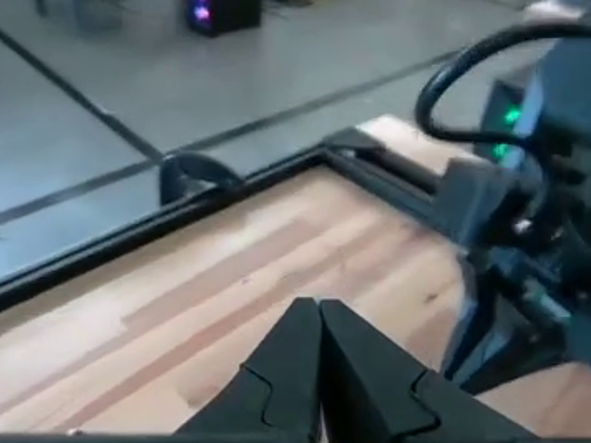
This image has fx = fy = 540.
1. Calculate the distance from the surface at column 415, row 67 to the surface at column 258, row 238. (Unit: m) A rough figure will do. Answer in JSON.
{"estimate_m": 2.9}
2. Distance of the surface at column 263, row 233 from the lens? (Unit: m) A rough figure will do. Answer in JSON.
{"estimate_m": 0.6}
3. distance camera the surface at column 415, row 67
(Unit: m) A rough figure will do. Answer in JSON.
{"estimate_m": 3.2}
